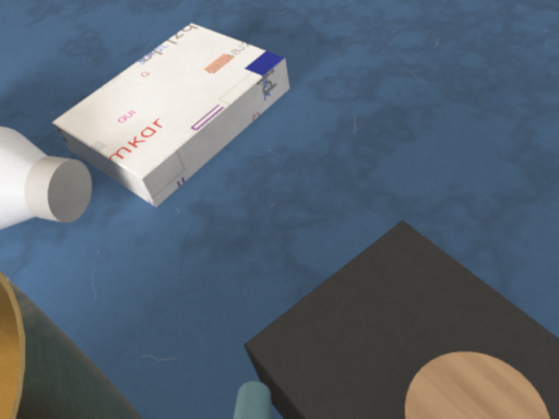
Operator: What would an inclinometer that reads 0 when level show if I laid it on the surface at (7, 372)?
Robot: 87°.
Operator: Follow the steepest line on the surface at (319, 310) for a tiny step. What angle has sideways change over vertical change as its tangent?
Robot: 90°.
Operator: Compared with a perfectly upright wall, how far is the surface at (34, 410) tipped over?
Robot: 0°.
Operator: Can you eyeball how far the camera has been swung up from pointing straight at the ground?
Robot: 40°.
